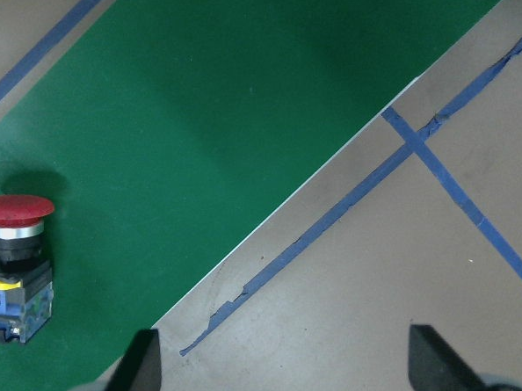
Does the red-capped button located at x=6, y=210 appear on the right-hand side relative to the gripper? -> No
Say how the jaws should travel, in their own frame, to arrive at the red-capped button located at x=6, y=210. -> Left 5.6 in; up 1.6 in; forward 2.4 in
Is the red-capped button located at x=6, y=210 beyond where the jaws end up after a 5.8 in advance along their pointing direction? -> No
